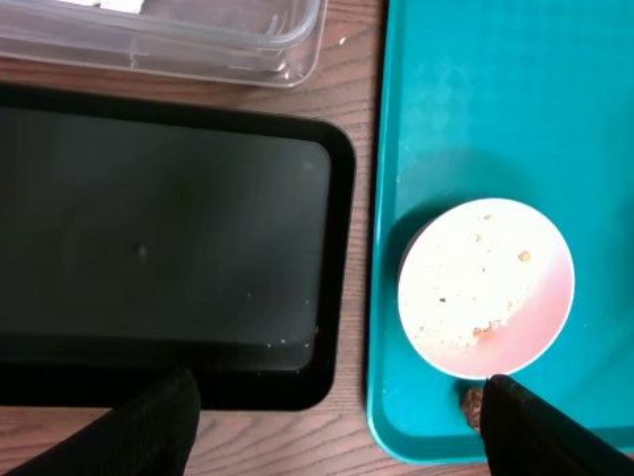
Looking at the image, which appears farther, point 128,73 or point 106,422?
point 128,73

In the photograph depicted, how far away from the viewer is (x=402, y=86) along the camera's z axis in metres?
0.294

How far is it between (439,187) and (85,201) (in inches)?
9.41

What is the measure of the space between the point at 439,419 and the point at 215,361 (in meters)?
0.179

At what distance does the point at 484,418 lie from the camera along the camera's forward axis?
9.2cm

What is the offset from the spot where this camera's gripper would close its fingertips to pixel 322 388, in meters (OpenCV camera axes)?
(0.000, 0.067, 0.194)

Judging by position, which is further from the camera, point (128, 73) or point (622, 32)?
point (622, 32)

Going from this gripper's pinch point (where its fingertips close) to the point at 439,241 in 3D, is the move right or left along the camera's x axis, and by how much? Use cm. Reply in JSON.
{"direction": "right", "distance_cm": 8.1}

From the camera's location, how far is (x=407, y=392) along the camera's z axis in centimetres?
32.7

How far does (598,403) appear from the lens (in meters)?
0.345

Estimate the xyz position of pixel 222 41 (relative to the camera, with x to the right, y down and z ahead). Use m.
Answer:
(-0.051, -0.106, 0.235)

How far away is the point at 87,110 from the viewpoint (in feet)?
0.895

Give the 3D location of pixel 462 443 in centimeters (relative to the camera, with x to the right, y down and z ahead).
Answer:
(11.7, 16.4, 33.3)

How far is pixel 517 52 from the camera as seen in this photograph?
0.973 ft

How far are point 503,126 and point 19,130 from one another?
1.056 ft

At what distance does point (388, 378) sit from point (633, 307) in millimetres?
211

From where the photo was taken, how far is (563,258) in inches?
11.14

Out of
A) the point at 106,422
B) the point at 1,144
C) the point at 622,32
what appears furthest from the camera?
the point at 622,32

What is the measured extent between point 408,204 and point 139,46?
201 millimetres

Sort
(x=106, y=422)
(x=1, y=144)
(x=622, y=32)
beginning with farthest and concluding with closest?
(x=622, y=32)
(x=1, y=144)
(x=106, y=422)

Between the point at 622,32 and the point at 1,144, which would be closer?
the point at 1,144

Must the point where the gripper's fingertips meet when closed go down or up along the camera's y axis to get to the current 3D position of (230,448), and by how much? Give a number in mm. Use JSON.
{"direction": "down", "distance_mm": 123}

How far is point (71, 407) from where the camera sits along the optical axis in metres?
0.307

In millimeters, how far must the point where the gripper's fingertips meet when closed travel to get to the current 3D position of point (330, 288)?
204

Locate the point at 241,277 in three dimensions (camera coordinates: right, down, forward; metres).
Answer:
(-0.052, 0.027, 0.301)

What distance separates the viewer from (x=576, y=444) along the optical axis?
0.198 feet

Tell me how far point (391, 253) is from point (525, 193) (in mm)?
111
